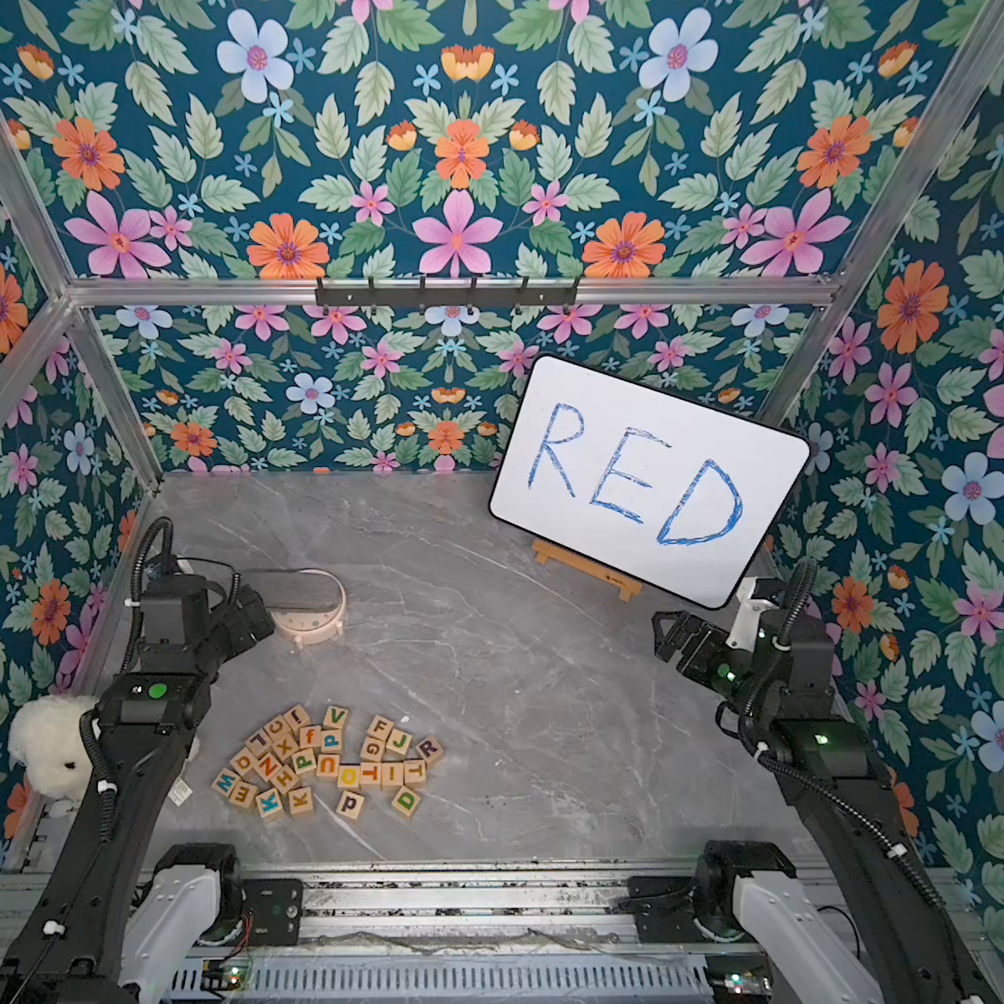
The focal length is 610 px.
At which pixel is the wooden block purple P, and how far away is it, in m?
(350, 806), 0.810 m
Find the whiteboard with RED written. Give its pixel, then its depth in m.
(678, 496), 0.947 m
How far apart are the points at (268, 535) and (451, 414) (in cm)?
41.1
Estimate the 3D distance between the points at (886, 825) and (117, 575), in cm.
114.3
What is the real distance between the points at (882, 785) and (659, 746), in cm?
39.3
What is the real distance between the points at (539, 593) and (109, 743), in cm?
72.4
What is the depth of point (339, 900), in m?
0.764
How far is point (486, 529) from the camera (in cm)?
114.3
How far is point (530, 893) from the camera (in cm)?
77.1
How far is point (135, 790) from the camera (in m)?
0.482
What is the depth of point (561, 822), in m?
0.823
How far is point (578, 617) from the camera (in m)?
1.026
